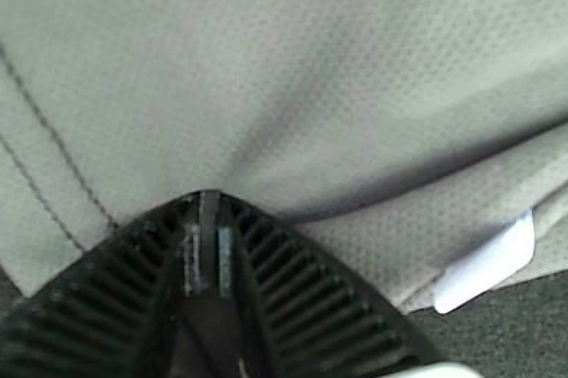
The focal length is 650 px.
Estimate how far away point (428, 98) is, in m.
0.143
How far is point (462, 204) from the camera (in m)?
0.152
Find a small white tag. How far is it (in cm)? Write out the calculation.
Location: (486, 266)
Edge pixels: (431, 305), (536, 230)
Size in pixels = √((536 - 431)² + (305 - 230)²) = 129 px
Actual size ≈ 3.1 cm
Distance from the camera = focal length · actual size / size in pixels = 650 · 3.1 / 129 = 15.6 cm
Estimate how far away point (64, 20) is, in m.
0.135
